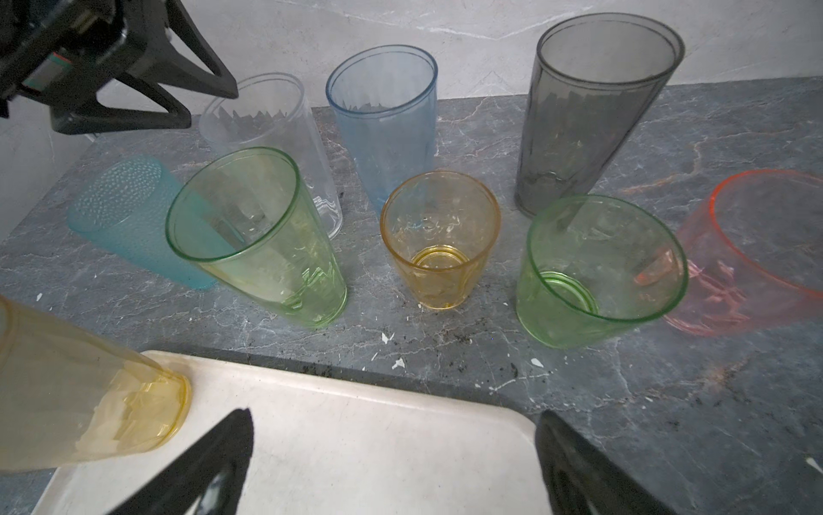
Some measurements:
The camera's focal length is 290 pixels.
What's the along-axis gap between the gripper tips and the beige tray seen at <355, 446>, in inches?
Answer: 2.9 in
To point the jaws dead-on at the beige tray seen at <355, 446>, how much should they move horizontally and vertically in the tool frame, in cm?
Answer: 3.2 cm to the left, then 12.8 cm down
